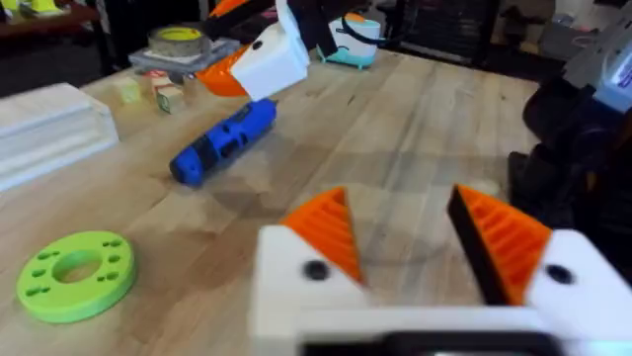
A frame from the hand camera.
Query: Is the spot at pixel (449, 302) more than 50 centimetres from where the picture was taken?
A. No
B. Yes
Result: A. No
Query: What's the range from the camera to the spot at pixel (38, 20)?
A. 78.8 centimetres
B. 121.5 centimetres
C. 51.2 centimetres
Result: B. 121.5 centimetres
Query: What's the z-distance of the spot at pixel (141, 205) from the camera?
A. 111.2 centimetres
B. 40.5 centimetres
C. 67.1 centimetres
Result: B. 40.5 centimetres
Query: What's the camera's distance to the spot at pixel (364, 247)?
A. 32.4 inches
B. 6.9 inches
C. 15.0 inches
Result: C. 15.0 inches
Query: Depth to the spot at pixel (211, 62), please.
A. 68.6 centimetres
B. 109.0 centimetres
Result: A. 68.6 centimetres
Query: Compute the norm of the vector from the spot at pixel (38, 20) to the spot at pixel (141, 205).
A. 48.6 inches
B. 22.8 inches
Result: A. 48.6 inches
